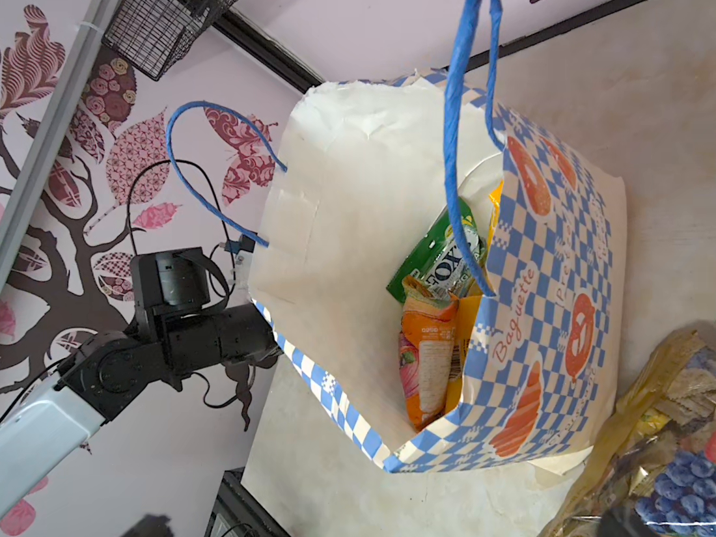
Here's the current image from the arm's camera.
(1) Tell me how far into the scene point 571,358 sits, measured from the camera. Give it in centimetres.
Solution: 26.7
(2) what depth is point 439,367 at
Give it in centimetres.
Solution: 41.5
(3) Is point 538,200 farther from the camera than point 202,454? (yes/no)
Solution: no
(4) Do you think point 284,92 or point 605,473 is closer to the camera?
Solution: point 605,473
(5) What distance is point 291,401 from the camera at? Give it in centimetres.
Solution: 75.4
